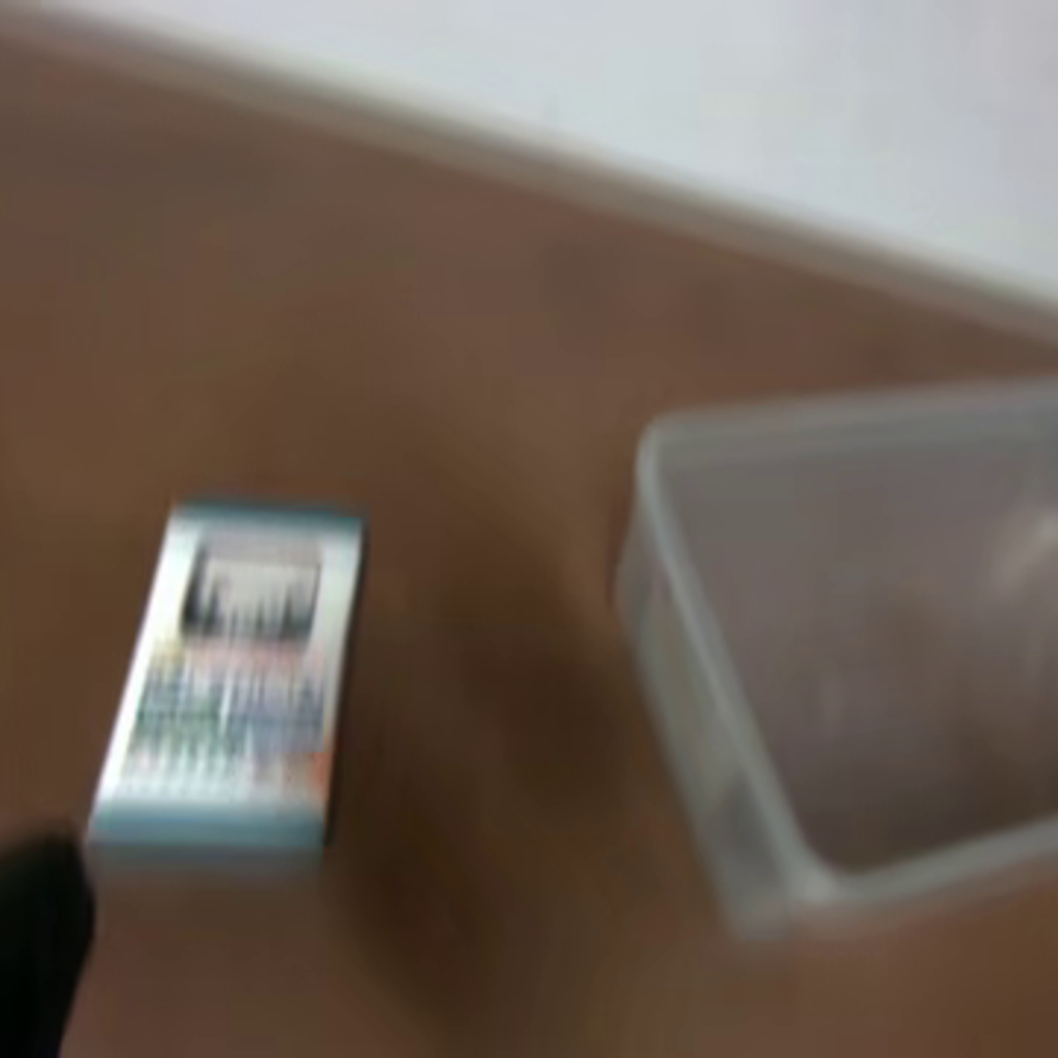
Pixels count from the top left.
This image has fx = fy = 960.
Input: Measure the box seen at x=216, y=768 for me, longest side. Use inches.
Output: 5.4 inches
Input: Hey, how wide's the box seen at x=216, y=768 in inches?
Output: 3.0 inches
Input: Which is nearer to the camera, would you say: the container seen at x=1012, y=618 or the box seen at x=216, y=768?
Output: the box
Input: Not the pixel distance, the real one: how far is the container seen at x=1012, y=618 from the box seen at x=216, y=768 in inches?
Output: 14.8 inches
